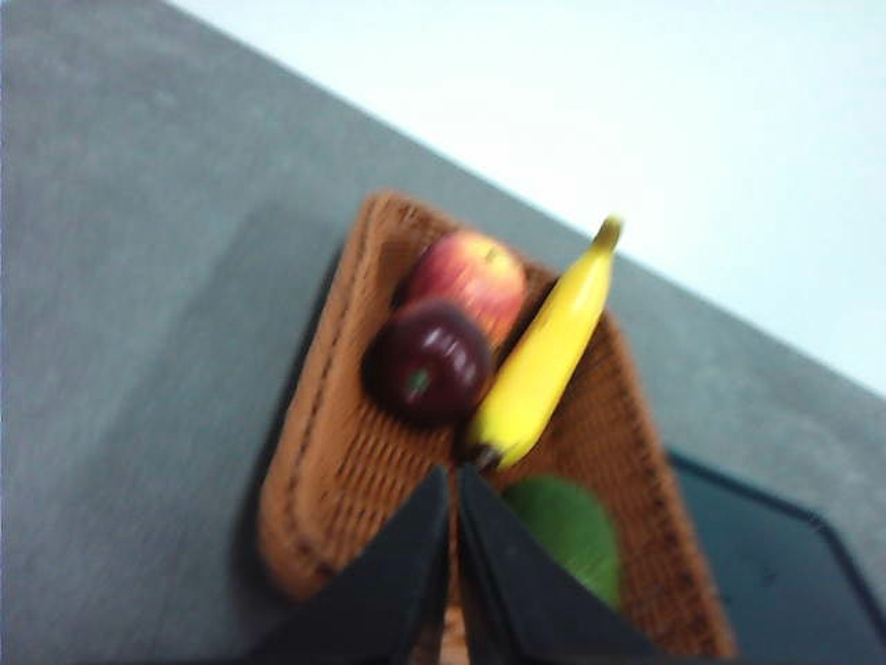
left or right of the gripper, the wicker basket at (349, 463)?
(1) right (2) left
2
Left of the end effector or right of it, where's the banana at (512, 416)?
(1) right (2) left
1
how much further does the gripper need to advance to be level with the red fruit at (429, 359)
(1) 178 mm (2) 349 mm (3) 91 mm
1
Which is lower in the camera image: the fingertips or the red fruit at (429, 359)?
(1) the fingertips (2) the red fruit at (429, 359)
1
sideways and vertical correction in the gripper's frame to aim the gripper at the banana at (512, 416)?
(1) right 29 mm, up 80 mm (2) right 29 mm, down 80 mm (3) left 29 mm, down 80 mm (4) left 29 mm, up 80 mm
2
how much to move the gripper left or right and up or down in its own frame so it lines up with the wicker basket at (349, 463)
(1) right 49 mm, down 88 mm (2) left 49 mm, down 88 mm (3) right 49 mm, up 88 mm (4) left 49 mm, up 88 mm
2
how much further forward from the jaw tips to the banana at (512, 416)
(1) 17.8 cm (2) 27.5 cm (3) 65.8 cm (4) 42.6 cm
1
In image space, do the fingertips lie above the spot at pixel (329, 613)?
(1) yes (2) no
1
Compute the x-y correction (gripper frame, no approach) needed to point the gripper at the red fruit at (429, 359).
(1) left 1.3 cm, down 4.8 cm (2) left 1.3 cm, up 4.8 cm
1
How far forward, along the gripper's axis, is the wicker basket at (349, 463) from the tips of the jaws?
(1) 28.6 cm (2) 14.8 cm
2
